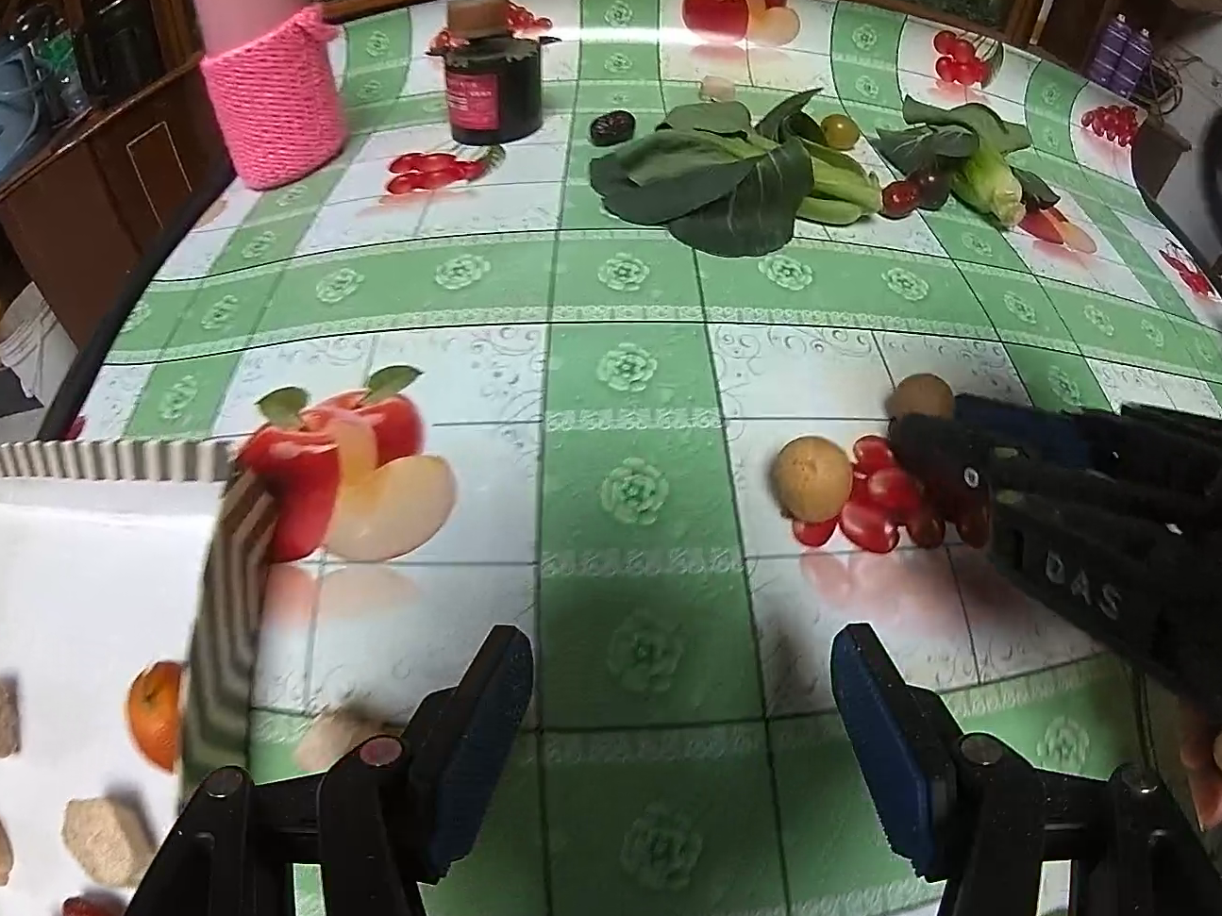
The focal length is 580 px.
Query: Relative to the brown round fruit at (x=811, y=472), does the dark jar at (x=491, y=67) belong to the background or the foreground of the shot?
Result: The background.
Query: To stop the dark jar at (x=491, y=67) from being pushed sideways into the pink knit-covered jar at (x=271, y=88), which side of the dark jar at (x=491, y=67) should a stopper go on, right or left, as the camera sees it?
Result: Left.
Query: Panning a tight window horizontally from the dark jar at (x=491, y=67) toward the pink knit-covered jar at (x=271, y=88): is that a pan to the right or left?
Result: Left.
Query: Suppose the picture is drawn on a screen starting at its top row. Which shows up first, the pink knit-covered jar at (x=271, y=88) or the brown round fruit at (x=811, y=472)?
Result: The pink knit-covered jar.
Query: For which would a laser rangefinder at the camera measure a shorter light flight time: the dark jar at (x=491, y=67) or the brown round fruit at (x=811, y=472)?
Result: The brown round fruit.
